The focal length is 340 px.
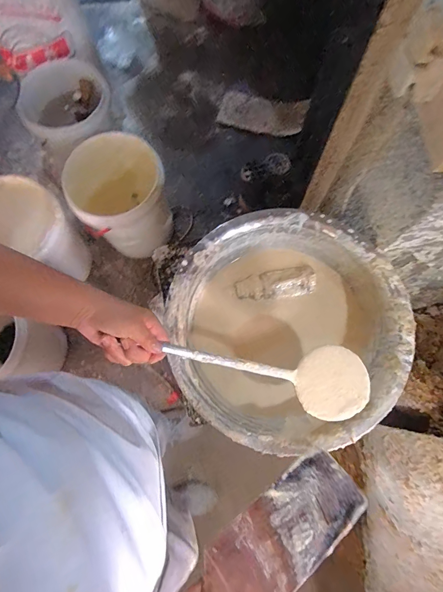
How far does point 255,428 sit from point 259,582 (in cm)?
19.7

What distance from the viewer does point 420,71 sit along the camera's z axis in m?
0.377

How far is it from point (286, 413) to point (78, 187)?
98.0cm

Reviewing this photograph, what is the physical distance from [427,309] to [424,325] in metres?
0.054

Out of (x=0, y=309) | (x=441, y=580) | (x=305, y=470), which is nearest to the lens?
(x=0, y=309)

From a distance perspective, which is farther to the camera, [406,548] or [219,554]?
[406,548]

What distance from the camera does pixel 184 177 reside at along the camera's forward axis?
1.336 m

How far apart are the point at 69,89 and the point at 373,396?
1.177m

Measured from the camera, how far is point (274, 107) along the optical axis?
1.333 m

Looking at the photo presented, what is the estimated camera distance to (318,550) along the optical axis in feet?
1.449

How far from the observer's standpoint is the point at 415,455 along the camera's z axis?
86.7cm

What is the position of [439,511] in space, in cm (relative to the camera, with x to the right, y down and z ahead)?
(49.3, 48.8, 77.8)

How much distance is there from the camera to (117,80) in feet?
4.277

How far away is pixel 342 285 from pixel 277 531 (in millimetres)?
455

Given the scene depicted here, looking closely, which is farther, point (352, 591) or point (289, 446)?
point (352, 591)

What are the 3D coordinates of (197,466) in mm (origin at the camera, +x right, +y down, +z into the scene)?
(-78, 544, 1098)

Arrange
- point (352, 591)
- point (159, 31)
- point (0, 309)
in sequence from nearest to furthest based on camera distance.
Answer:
point (0, 309) → point (352, 591) → point (159, 31)

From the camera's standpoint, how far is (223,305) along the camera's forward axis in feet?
2.303

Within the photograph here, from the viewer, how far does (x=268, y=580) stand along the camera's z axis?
0.426 meters

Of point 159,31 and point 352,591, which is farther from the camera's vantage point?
point 159,31

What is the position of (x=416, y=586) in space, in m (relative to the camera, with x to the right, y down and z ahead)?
(0.474, 0.704, 0.834)

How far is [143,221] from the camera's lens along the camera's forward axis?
106.2cm

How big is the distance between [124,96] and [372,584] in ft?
6.207
